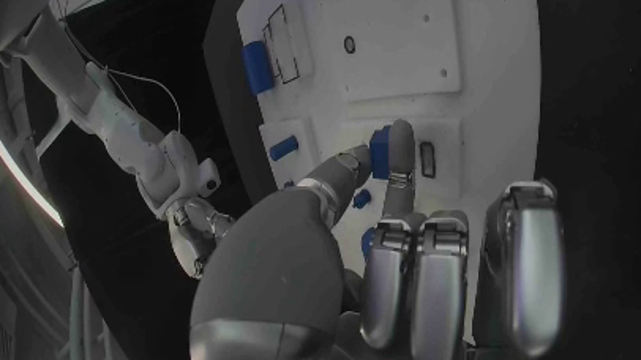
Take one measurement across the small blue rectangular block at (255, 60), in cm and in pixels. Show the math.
Real size ≈ 5.5 cm
Endpoints: (252, 44), (263, 90)
Size in pixels = sqrt((263 - 252)^2 + (90 - 44)^2) = 47 px
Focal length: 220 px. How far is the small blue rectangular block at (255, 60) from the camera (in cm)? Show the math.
Depth = focal length * real size / size in pixels = 220 * 5.5 / 47 = 25.7 cm
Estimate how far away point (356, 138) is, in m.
0.204
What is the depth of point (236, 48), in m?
0.349
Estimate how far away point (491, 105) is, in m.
0.117
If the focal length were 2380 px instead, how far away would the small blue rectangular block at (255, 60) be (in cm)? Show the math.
Depth = focal length * real size / size in pixels = 2380 * 5.5 / 47 = 278.5 cm
